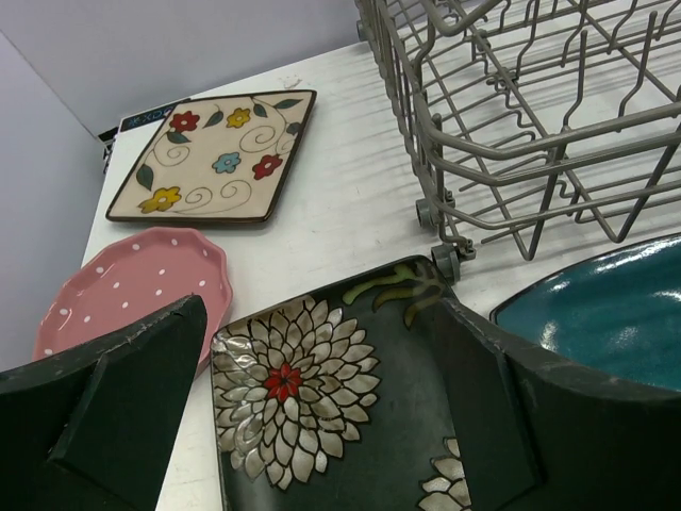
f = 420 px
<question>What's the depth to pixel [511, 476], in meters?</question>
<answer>0.085 m from the camera.</answer>
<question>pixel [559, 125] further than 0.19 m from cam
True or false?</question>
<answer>True.</answer>
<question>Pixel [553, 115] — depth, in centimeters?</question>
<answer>Looks like 40.9 cm.</answer>
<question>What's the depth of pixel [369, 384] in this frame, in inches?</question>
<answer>It's 11.5 in away.</answer>
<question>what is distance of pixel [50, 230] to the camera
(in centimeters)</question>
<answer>I'd estimate 48.7 cm.</answer>
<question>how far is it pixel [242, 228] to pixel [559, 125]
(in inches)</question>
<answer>~12.9 in</answer>
